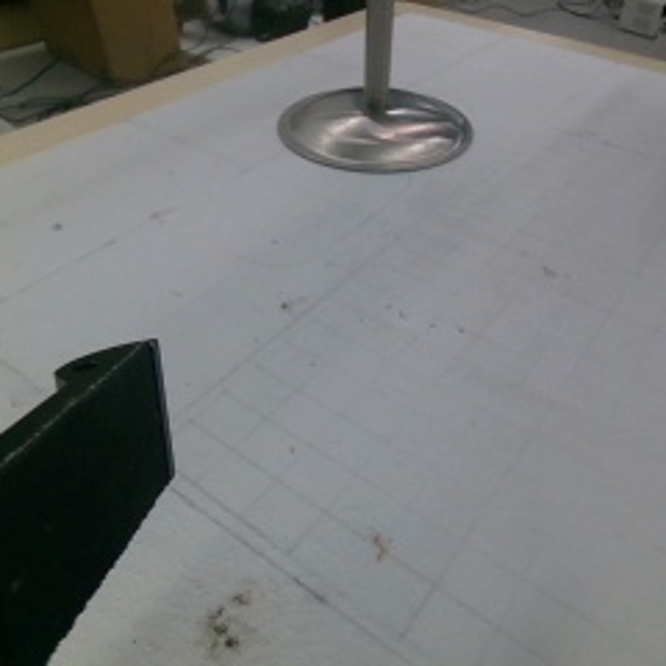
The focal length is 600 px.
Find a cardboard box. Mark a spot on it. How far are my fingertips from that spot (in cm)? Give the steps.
Where the fingertips would meet: pixel (448, 372), depth ≈ 11.4 cm
Cardboard box: pixel (112, 34), depth ≈ 194.7 cm
Forward = object depth - fingertip depth = 194.7 - 11.4 = 183.3 cm
Right of the fingertips ≈ -93.7 cm
Down from the fingertips ≈ -97.9 cm
Straight-line distance = √(forward² + right² + down²) = √(183.3² + (-93.7)² + (-97.9)²) = 228.0 cm
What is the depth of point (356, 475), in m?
0.237
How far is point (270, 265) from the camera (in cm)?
33.4
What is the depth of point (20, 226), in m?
0.351
